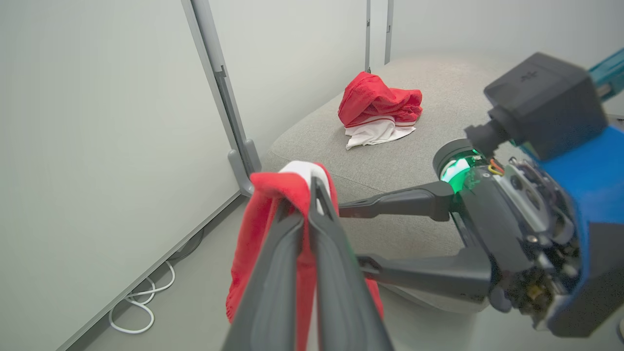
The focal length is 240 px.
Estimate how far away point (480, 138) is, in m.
0.109
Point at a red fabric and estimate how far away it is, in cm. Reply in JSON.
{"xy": [371, 99], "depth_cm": 43.8}
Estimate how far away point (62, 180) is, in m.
0.450
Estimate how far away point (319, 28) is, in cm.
102.0
